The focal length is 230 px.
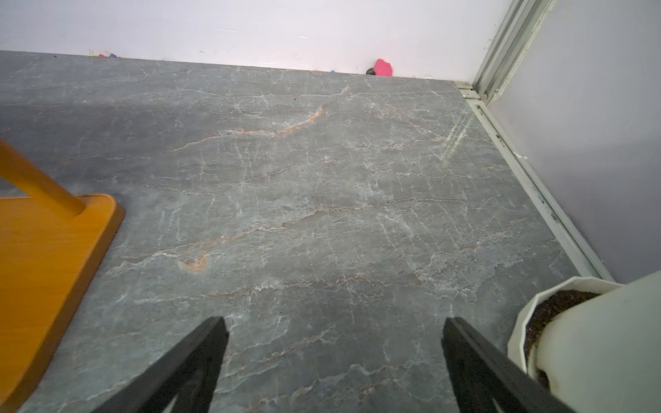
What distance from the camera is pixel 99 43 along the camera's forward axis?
34.8 cm

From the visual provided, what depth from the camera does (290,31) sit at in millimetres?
338

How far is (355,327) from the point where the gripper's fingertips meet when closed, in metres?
0.073

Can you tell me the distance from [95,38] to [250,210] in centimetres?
38.8

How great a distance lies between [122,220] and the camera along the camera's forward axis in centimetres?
19.1

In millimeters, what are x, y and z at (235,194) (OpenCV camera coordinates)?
(-90, -6, 217)

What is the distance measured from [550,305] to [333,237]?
17.0 cm

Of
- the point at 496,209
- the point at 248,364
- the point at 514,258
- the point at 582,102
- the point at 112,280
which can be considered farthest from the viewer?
the point at 582,102

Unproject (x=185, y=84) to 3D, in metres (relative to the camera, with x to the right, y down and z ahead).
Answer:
(-0.206, -0.153, 0.324)

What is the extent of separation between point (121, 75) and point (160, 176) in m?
0.220

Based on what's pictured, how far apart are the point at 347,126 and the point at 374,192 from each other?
10.5 centimetres

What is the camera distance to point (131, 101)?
290 millimetres

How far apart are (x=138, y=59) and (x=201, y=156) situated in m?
0.255

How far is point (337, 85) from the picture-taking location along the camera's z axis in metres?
0.355

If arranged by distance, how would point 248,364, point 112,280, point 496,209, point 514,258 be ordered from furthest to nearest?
1. point 496,209
2. point 514,258
3. point 112,280
4. point 248,364

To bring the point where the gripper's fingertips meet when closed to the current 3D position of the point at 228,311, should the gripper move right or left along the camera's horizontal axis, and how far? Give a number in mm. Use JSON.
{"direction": "left", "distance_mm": 71}

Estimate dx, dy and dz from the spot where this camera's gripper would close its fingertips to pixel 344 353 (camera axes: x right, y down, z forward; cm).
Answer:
(0.8, 4.2, 5.5)

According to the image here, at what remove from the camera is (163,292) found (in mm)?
161

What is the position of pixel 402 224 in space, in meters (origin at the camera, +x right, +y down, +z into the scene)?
(0.065, 0.020, 0.212)

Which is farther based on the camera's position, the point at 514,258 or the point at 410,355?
the point at 514,258

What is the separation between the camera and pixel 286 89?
336 millimetres

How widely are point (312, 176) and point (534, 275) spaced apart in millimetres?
212

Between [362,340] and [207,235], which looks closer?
[362,340]

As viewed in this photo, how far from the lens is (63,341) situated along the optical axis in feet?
0.461

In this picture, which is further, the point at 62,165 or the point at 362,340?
the point at 62,165

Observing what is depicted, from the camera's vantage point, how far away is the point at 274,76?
0.357 m

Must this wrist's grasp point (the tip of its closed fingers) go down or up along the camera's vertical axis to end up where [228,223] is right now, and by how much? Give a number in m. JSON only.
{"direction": "up", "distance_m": 0.033}
